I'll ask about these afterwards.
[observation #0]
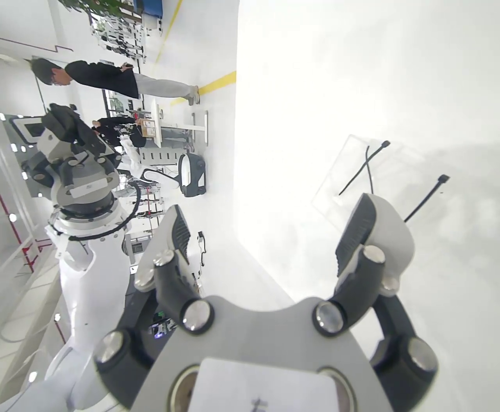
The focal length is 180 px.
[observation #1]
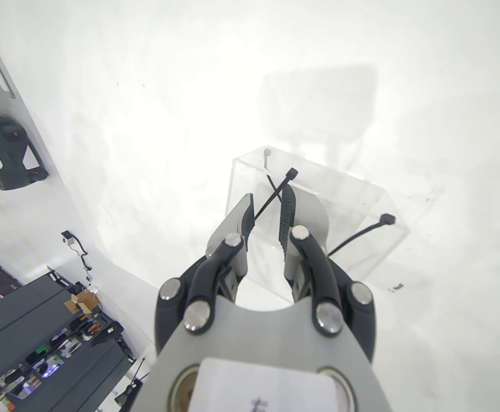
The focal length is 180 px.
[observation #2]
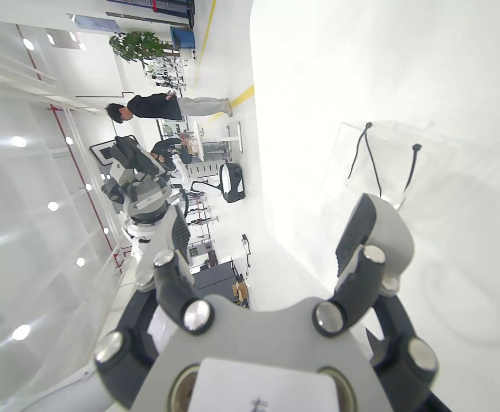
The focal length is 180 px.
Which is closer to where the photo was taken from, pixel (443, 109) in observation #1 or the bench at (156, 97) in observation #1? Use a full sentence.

Comparing pixel (443, 109) in observation #1 with the bench at (156, 97) in observation #1, the nearer to the camera is pixel (443, 109) in observation #1.

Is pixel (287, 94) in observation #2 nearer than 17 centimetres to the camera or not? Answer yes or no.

no

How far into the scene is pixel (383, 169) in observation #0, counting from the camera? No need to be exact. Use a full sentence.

The distance between the lens and pixel (383, 169) in observation #0 is 18 centimetres.

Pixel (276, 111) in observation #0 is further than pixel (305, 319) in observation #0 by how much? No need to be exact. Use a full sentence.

Seen from the camera, pixel (276, 111) in observation #0 lies further off than pixel (305, 319) in observation #0 by about 26 centimetres.

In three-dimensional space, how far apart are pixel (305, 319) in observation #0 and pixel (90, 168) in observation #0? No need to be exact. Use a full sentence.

The distance separating pixel (305, 319) in observation #0 and pixel (90, 168) in observation #0 is roughly 31 centimetres.

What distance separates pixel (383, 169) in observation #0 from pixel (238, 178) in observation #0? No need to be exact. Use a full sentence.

Taking depth into account, pixel (383, 169) in observation #0 and pixel (238, 178) in observation #0 are 34 centimetres apart.

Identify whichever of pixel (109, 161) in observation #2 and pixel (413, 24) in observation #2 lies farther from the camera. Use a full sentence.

Of pixel (109, 161) in observation #2 and pixel (413, 24) in observation #2, the one with the larger depth is pixel (109, 161) in observation #2.

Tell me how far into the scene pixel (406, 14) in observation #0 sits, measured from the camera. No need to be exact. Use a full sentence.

From where the picture was taken, pixel (406, 14) in observation #0 is about 16 centimetres away.

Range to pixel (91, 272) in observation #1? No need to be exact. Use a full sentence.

The distance from the camera to pixel (91, 272) in observation #1 is 291 centimetres.

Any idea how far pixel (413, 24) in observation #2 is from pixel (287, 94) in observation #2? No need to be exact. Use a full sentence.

The distance of pixel (413, 24) in observation #2 from pixel (287, 94) in observation #2 is about 21 centimetres.

